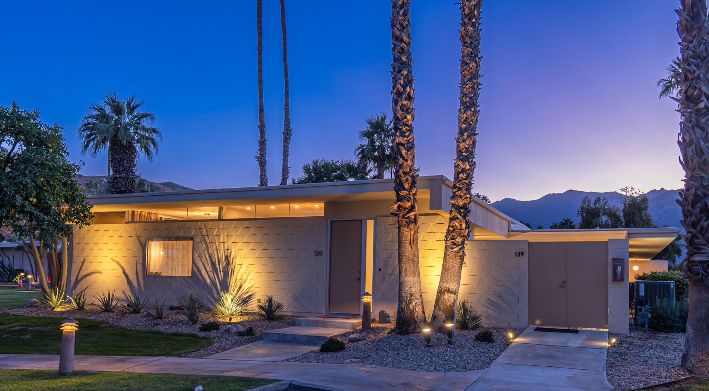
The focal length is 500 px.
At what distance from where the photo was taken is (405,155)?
9.43 metres

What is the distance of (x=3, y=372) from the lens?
7290 millimetres

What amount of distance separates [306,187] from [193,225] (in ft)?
16.0

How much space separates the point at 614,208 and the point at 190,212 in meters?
37.2

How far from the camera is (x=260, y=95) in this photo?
23.8 metres

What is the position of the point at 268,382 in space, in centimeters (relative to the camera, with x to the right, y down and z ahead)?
(-110, 240, 644)

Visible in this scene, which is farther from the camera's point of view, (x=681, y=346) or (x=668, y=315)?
(x=668, y=315)

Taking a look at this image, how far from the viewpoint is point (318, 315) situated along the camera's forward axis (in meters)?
12.8

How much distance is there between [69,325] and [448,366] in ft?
18.4

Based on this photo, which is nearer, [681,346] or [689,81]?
[689,81]

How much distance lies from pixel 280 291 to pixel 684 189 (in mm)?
9735

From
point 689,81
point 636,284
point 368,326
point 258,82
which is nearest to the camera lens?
point 689,81

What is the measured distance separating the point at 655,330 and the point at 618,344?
8.43 ft

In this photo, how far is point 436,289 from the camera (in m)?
12.0

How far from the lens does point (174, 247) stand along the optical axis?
1510 centimetres

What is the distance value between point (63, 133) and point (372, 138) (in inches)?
672

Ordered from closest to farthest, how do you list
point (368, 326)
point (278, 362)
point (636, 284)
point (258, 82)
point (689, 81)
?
point (689, 81), point (278, 362), point (368, 326), point (636, 284), point (258, 82)

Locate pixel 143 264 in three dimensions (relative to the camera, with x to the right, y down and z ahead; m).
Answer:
(-6.46, 2.11, 15.43)

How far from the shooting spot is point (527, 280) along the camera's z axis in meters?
11.3

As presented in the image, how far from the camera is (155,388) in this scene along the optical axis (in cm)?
608

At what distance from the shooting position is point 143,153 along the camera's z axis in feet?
66.7

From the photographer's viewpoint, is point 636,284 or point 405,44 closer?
point 405,44

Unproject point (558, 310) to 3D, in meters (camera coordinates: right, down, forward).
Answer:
(4.59, 2.59, 11.22)
